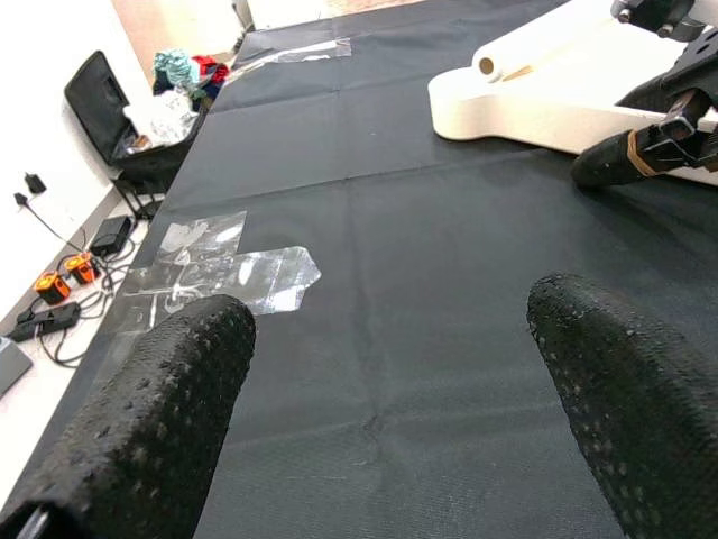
[request] distance camera the surface at x=670, y=148
Reply in plain English.
[reply] The surface at x=670, y=148 appears at a camera distance of 8.5 inches.
[request] Need depth of the surface at x=661, y=410 from the camera. Reply in plain English.
[reply] The picture puts the surface at x=661, y=410 at a depth of 2.4 inches.
[request] Any idea how far the surface at x=466, y=116 is from the surface at x=365, y=140? Reply in plain English.
[reply] The actual distance between the surface at x=466, y=116 and the surface at x=365, y=140 is close to 3.1 inches.
[request] Is the surface at x=274, y=94 less than 12 inches out from the lens?
[reply] no
[request] So how far is the surface at x=274, y=94 from the surface at x=661, y=410? Reply in plain English.
[reply] distance from the surface at x=274, y=94 to the surface at x=661, y=410 is roughly 18.4 inches
[request] Estimate the camera's range to the surface at x=675, y=194. Reply in plain English.
[reply] From the viewpoint of this photo, the surface at x=675, y=194 is 9.5 inches away.
